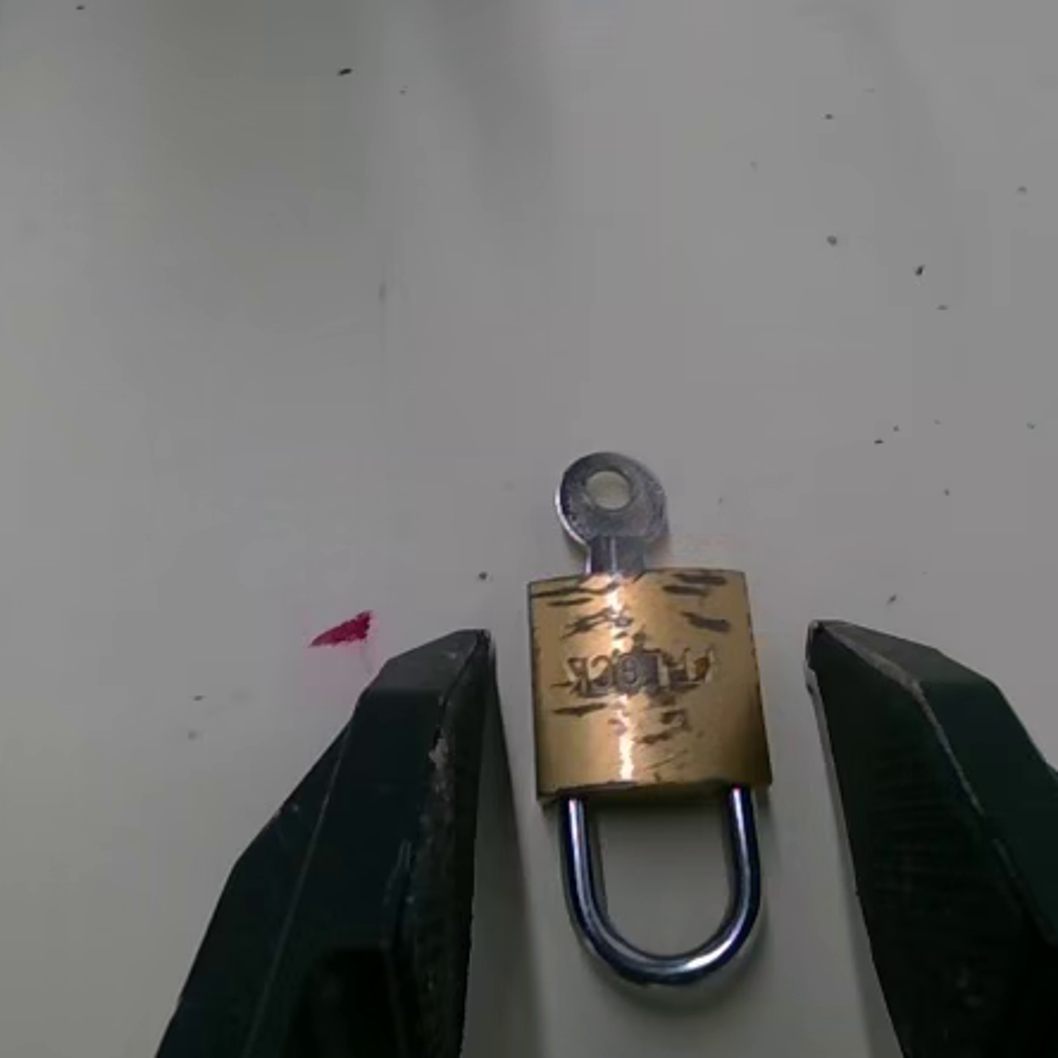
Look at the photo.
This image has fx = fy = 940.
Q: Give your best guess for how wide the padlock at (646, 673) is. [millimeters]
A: 24
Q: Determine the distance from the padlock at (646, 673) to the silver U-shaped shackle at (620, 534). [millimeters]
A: 19
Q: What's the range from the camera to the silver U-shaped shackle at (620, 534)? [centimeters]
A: 10.8
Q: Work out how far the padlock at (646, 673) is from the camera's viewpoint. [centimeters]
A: 9.6
